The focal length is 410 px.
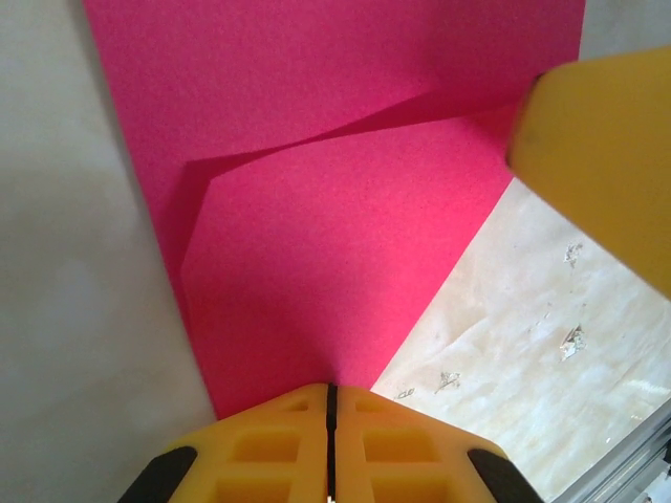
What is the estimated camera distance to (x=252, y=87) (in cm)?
6.2

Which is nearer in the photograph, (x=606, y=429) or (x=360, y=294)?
(x=360, y=294)

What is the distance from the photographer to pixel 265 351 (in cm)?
8.0

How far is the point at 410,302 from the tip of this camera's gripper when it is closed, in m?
0.030

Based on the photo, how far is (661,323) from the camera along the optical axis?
0.620 ft

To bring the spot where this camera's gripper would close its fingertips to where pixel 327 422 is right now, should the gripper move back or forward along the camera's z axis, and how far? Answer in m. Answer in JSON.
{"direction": "back", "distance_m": 0.021}

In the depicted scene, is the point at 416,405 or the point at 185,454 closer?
the point at 185,454

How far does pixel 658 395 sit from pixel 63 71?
29.8 centimetres

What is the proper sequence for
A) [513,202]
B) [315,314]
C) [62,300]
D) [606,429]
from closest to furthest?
[62,300]
[315,314]
[513,202]
[606,429]

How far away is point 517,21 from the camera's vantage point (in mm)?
83

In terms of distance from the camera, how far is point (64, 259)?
0.058 m

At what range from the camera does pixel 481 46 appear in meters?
0.080

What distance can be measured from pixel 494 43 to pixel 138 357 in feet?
0.292

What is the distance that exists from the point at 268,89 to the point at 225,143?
1.1 centimetres

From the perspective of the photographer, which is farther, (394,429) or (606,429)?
(606,429)

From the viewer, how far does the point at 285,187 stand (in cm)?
7.1

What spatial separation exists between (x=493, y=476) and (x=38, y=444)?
0.230ft

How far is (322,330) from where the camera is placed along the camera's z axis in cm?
8.6

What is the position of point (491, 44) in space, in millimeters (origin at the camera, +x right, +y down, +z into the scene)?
(32, -42, 81)

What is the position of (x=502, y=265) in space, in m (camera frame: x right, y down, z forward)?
(0.047, 0.003, 0.111)

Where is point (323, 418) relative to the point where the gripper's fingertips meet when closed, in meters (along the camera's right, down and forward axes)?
(-0.002, -0.005, -0.021)

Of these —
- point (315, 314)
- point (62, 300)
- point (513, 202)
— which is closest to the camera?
point (62, 300)

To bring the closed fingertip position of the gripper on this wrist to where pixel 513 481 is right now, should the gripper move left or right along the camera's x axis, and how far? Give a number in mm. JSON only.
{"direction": "right", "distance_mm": 24}

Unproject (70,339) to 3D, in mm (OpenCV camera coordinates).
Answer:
(-39, 13, 62)

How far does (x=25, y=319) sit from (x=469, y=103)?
0.282 ft

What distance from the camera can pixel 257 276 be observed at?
7.4 centimetres

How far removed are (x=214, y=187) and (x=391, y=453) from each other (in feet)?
0.179
